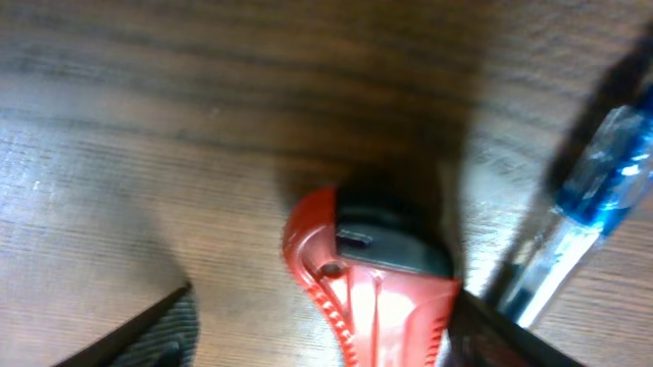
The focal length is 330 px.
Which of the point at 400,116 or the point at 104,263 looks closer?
the point at 400,116

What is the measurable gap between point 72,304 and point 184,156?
0.067m

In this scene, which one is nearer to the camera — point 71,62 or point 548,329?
point 71,62

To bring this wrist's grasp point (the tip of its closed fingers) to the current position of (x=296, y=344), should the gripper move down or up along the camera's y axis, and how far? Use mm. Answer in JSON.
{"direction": "down", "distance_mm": 18}

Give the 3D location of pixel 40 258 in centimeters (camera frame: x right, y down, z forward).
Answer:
(-7.7, 2.1, 8.9)

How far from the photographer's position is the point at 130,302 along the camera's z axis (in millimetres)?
98

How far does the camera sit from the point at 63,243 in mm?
86

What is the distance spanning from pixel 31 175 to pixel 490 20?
0.337 feet

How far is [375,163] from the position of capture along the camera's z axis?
73 millimetres

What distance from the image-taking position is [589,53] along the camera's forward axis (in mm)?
61

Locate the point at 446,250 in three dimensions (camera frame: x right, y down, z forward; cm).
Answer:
(2.6, 1.4, 6.9)

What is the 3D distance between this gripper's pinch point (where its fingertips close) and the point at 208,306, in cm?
3.5

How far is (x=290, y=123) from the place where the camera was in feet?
0.226

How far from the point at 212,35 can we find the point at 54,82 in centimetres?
3.4

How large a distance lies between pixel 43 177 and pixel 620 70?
0.407ft

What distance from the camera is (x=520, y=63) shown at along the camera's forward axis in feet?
0.203

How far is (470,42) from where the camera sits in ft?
0.198

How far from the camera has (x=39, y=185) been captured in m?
0.077

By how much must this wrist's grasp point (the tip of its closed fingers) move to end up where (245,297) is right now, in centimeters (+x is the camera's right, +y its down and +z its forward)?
(-2.3, -0.1, 0.2)

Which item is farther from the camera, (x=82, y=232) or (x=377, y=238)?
(x=82, y=232)

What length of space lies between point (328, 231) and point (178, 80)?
4.2cm

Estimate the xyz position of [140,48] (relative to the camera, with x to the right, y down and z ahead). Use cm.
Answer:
(-3.4, -2.5, 6.1)

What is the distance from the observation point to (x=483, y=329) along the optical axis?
7.3 centimetres

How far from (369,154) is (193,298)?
6.8cm

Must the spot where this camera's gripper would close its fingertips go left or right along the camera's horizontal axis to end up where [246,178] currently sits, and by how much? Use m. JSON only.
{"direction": "left", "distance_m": 0.017}
